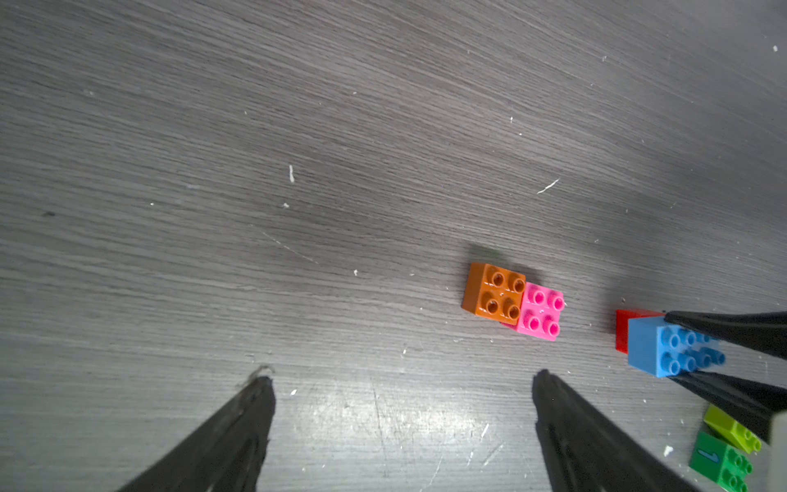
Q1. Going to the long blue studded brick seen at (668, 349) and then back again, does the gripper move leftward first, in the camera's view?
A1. No.

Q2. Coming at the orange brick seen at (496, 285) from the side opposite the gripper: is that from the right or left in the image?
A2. Right.

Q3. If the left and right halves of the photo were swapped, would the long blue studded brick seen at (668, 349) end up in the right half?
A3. No.

